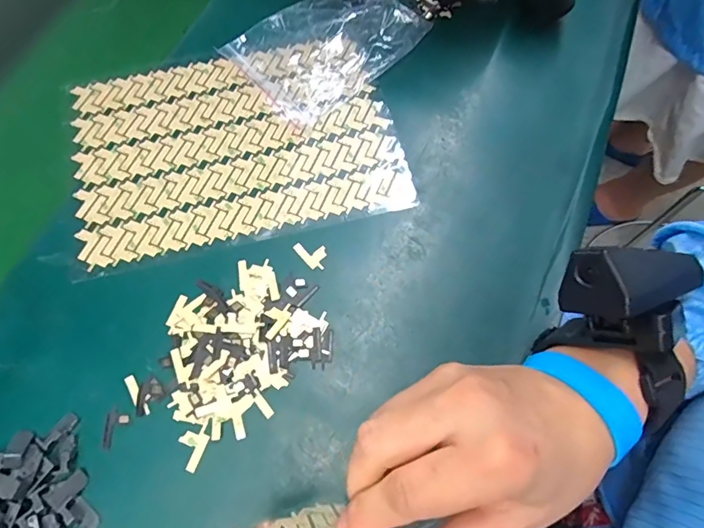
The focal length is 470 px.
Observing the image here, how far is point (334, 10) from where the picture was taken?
0.399 meters

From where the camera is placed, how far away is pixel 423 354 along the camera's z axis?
0.302 m

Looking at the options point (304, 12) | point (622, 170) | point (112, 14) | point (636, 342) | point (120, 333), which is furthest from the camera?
point (622, 170)

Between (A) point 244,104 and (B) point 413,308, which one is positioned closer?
(B) point 413,308

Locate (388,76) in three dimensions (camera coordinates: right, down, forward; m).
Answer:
(0.030, -0.154, 0.384)

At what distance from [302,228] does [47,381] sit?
0.192 metres

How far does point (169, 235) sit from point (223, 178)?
57 mm

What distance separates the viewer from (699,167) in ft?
2.729

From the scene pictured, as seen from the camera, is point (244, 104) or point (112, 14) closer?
point (244, 104)

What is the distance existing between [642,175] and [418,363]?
3.248 feet

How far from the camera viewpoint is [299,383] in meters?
0.294

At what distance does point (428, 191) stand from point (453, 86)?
0.103 metres

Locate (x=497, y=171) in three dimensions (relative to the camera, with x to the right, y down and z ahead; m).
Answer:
(0.111, -0.071, 0.356)

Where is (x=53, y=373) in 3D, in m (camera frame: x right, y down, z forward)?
(-0.192, 0.070, 0.299)

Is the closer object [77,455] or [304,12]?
[77,455]

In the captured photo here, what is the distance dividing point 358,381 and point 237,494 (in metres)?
0.096

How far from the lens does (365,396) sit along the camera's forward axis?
0.294m

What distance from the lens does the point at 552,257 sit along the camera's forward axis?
1.074 feet

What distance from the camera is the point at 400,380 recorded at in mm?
297

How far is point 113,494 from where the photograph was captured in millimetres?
274

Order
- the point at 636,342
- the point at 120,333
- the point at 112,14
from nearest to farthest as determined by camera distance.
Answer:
1. the point at 636,342
2. the point at 120,333
3. the point at 112,14

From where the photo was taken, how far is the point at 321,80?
14.97 inches
